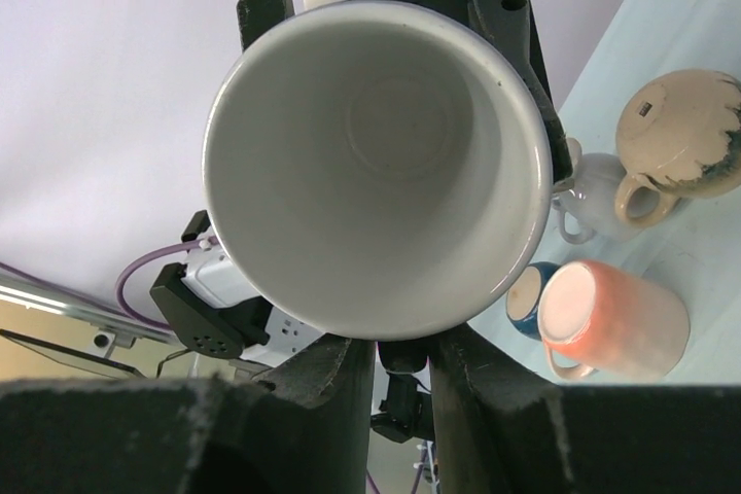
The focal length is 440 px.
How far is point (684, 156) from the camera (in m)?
0.337
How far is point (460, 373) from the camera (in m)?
0.081
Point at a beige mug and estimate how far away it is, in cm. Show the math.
Position in the image: (695, 138)
Edge pixels: (655, 79), (706, 196)
Size in the image = √((706 - 655)² + (196 - 79)²) = 128 px
True size ≈ 10.5 cm
Depth = focal length × true size / size in the image = 440 × 10.5 / 128 = 36.1 cm
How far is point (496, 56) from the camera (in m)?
0.071
